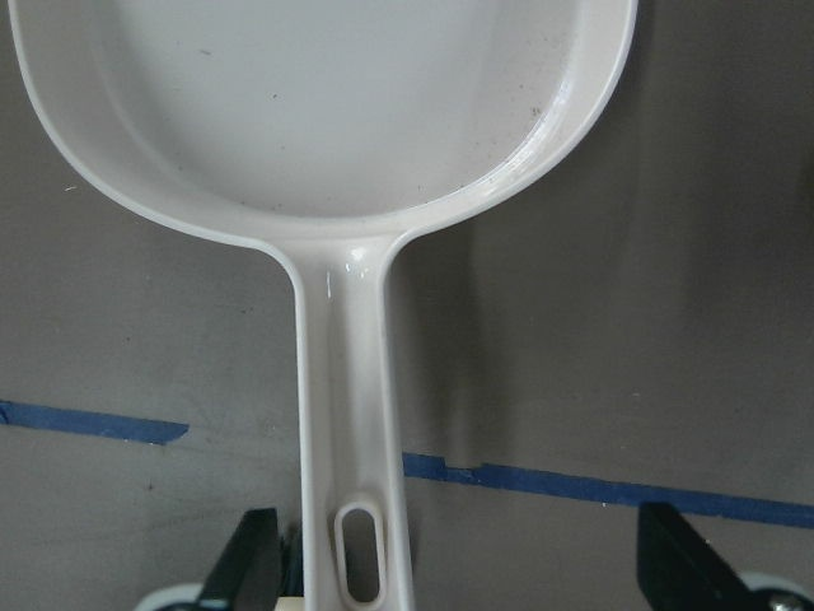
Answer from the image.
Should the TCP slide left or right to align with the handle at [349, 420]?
Confirmed: left.
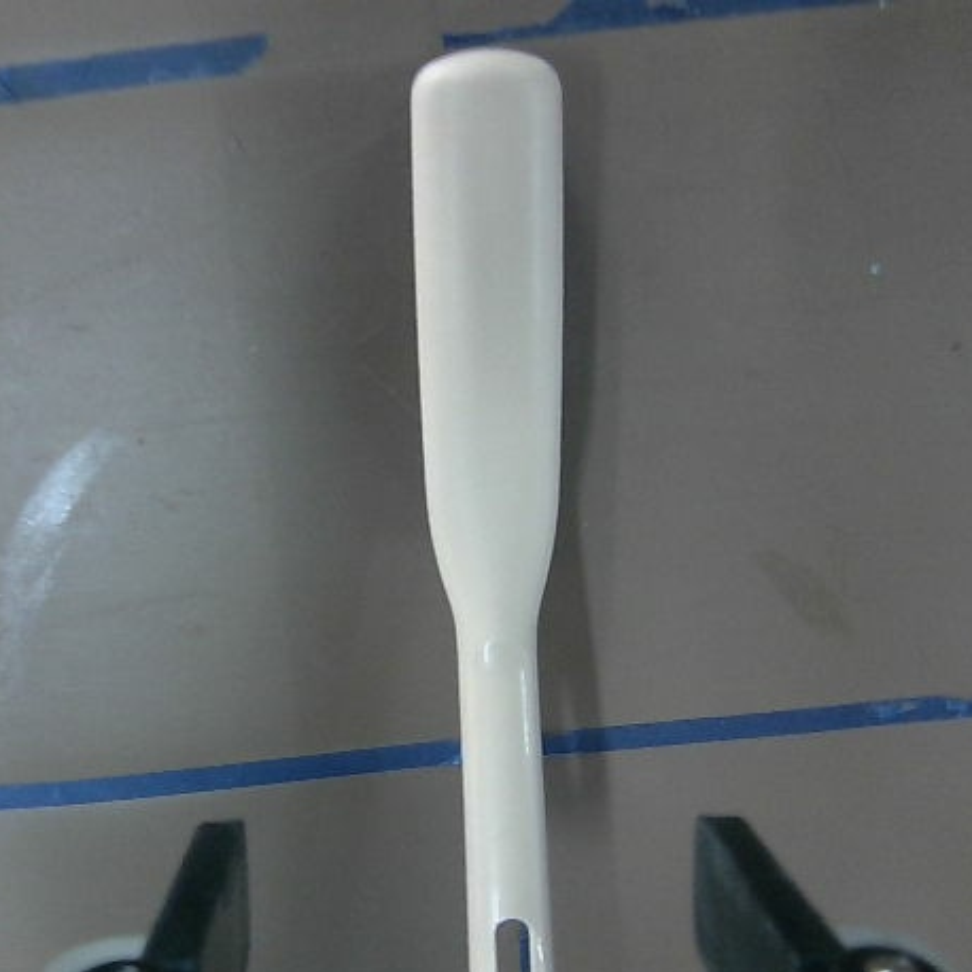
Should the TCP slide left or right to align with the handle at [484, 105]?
Confirmed: right.
